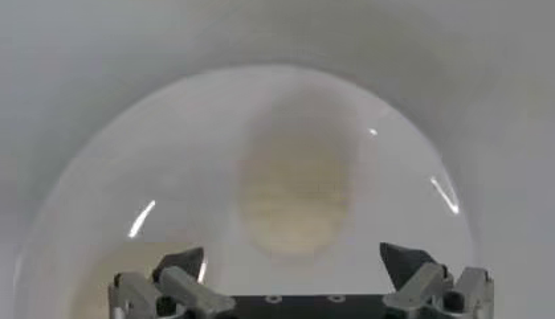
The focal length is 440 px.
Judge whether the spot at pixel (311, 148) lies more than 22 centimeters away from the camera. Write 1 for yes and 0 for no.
1

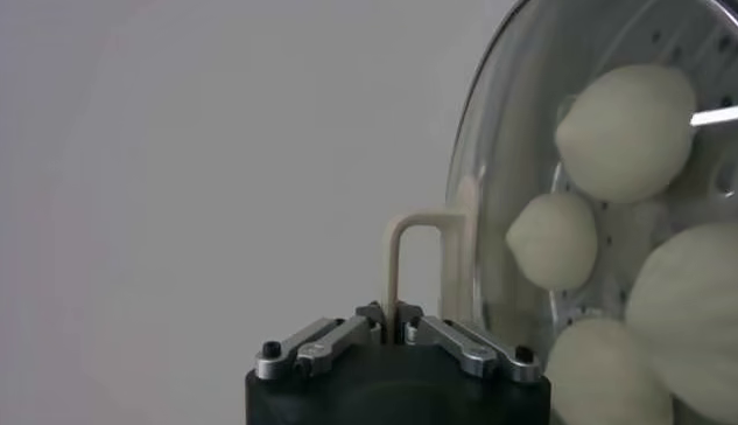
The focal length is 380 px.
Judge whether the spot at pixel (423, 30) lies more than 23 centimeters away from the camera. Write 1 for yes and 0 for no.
1

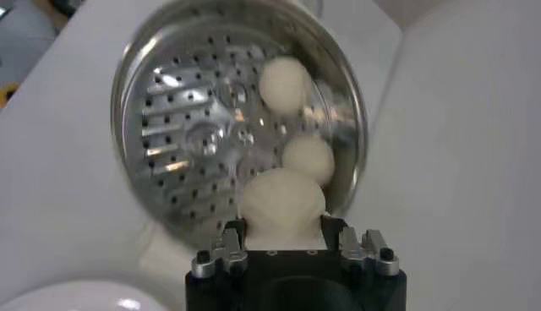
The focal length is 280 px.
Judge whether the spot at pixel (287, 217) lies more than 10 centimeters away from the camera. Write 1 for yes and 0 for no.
1

